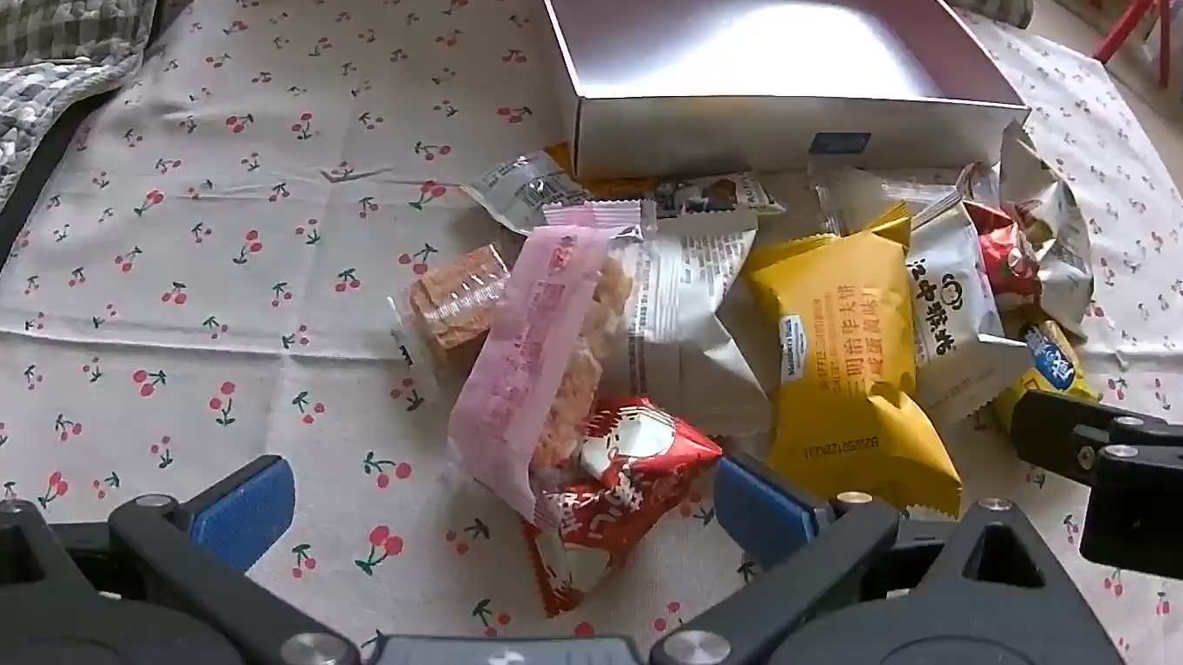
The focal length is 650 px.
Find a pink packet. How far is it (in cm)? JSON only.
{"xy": [506, 402], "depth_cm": 19.7}
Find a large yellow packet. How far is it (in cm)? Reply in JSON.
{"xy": [850, 426], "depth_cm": 17.3}
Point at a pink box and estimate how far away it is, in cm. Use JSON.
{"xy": [710, 44], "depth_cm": 33.7}
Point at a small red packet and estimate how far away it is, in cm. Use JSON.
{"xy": [642, 457], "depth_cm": 18.2}
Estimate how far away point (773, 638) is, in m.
0.06
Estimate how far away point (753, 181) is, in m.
0.26
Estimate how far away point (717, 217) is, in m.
0.25
